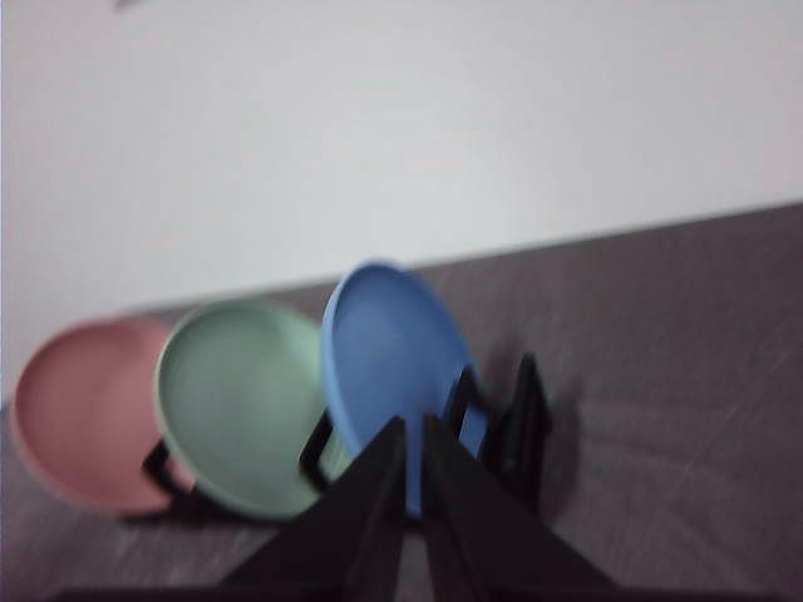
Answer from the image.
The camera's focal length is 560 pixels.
Prompt: How much farther forward along the approach axis is the blue plate located at [390, 358] than the fingertips?
Response: 29.4 cm.

Prompt: so is the blue plate located at [390, 358] left of the tool tip or what
Response: Yes.

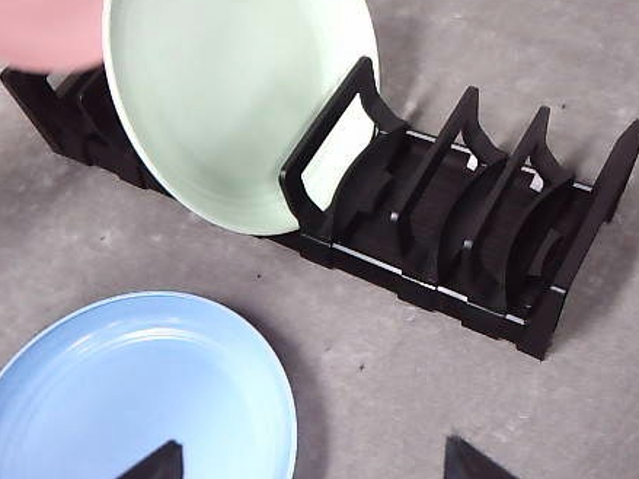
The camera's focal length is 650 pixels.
Prompt: How much farther forward along the approach axis is the green plate located at [233, 79] than the fingertips?
Response: 32.3 cm.

Prompt: so is the blue plate located at [125, 444] left of the tool tip or what
Response: Yes.

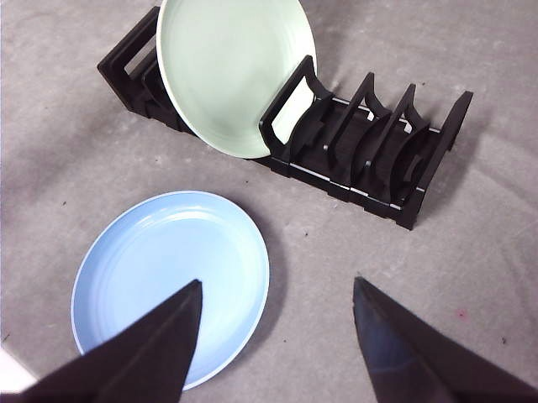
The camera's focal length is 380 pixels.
Prompt: How much farther forward along the approach axis is the black rack located at [370, 159] than the fingertips?
Response: 22.3 cm.

Prompt: so is the tilted green plate located at [232, 72] left of the tool tip or what
Response: Yes.

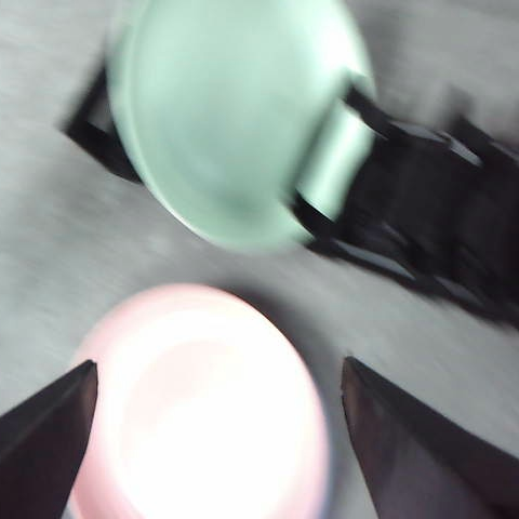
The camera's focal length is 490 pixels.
Prompt: How much farther forward along the approach axis is the rack located at [447, 227] than the fingertips?
Response: 20.0 cm.

Prompt: so is the rack located at [447, 227] left of the tool tip or what
Response: No.

